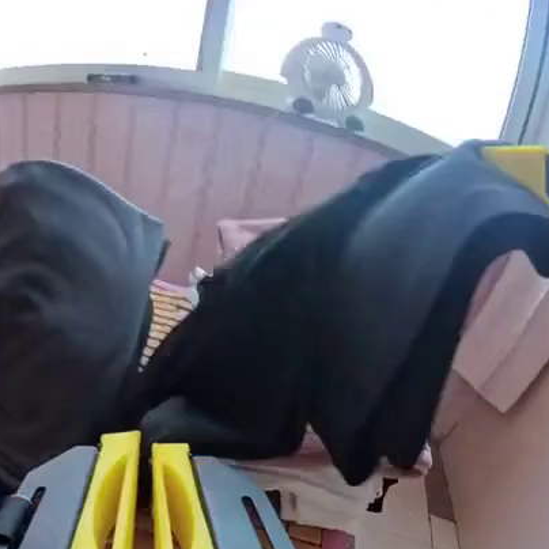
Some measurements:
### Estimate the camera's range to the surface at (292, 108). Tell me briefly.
Looks like 44.5 in.

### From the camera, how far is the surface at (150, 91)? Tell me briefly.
Around 44.5 in.

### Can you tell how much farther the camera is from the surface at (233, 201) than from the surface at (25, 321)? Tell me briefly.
About 36.2 in further away.

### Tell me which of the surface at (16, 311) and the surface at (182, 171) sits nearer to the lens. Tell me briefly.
Looks like the surface at (16, 311).

